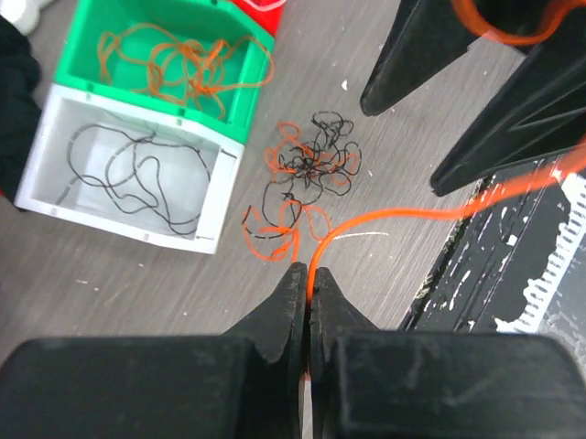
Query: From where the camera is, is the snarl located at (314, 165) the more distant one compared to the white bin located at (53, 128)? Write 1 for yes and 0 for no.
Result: 1
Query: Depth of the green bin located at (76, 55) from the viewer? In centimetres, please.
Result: 38
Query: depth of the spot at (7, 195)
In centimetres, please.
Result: 44
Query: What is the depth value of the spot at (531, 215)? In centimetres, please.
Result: 44
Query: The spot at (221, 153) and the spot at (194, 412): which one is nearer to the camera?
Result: spot at (194, 412)
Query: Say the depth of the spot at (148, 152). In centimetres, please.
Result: 45
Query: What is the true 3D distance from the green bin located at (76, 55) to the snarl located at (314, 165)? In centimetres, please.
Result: 26
